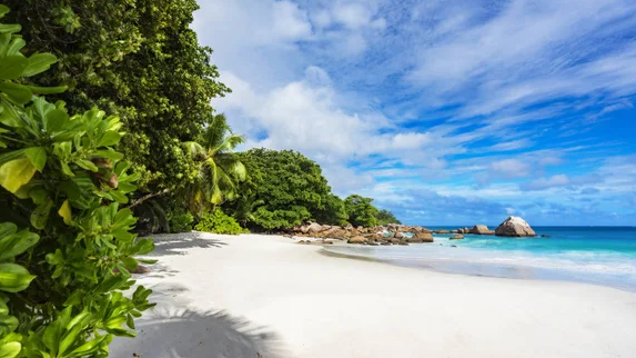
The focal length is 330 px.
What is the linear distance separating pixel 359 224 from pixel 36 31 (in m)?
40.7

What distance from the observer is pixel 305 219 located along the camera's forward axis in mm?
32396

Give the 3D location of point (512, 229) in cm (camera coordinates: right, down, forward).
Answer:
(2554, 667, 4305)

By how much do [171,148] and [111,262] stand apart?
9.21 m

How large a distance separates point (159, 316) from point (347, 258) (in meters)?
10.1

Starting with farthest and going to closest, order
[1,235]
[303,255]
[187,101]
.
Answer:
[303,255], [187,101], [1,235]

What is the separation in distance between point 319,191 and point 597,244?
27929 mm

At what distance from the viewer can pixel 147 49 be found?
8116 millimetres

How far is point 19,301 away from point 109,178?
0.57m

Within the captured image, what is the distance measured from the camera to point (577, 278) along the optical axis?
1138 centimetres

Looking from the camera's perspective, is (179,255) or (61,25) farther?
(179,255)

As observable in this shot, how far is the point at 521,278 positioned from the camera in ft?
34.5

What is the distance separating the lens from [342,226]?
1471 inches

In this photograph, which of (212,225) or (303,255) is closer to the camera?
(303,255)

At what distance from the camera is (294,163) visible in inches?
1357

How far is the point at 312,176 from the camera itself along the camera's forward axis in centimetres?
3428

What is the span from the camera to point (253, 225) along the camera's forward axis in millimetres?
29462

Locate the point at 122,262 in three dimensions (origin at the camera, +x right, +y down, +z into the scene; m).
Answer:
(-0.86, 0.37, 1.43)

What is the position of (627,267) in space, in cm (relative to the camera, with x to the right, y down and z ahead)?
(1412, 404, 1494)

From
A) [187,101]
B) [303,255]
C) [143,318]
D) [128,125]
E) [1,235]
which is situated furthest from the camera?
[303,255]

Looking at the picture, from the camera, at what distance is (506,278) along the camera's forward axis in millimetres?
10176

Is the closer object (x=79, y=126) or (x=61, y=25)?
(x=79, y=126)

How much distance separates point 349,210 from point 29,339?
139 ft
